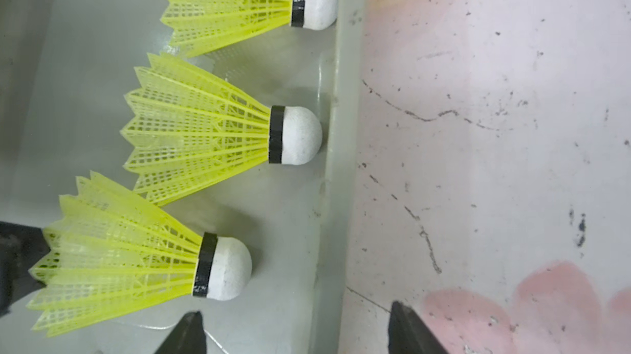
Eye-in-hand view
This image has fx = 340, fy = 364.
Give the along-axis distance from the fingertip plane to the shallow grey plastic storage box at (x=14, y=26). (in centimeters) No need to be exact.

17 cm.

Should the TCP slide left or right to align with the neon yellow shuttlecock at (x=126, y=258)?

Left.

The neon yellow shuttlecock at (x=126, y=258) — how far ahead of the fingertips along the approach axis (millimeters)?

30 mm.

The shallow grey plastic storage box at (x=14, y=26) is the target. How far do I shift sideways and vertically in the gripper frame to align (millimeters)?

191 mm left / 45 mm up.

